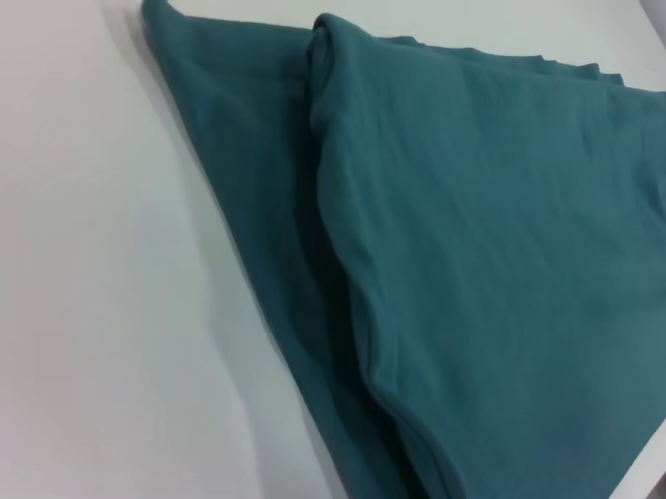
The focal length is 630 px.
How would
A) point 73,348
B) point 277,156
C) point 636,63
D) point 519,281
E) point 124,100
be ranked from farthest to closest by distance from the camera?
point 636,63
point 519,281
point 277,156
point 124,100
point 73,348

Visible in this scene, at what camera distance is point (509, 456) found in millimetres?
278

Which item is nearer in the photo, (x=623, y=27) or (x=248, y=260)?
(x=248, y=260)

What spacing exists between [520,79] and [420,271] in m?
0.206

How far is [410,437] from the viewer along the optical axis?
0.236 metres

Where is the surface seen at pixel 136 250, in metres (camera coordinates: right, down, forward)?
(-0.058, -0.001, 0.195)

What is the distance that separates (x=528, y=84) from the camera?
0.429 metres

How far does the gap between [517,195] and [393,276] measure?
13.7 centimetres

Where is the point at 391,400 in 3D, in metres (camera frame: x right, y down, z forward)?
(0.024, 0.054, 0.232)

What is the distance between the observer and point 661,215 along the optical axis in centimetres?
51.5

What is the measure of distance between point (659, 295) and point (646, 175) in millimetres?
124

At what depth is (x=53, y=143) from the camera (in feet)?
0.631

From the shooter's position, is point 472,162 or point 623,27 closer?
point 472,162

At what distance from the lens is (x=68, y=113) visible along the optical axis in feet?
0.650

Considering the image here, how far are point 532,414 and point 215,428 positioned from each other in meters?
0.169

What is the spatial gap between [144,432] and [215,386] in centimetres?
2.6

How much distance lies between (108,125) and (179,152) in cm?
2.6

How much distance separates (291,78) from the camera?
0.281 meters

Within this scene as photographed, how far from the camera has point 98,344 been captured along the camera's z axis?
180 mm

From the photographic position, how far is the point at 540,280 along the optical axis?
1.150ft

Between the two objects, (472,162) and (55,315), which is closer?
(55,315)

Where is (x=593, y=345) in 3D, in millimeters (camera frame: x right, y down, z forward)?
(150, 52, 360)

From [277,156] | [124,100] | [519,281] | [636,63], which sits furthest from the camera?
[636,63]
